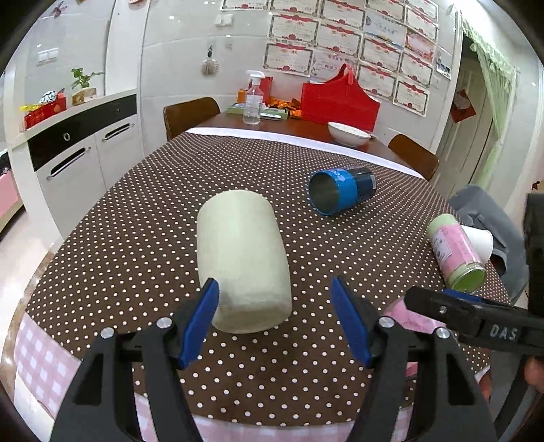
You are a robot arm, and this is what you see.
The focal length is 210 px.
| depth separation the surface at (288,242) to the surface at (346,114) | 676 millimeters |
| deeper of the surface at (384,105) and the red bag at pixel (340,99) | the surface at (384,105) |
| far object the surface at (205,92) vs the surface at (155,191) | the surface at (205,92) |
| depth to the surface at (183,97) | 1054 millimeters |
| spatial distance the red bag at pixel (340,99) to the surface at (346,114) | 92 millimeters |
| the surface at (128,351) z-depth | 56 millimeters |
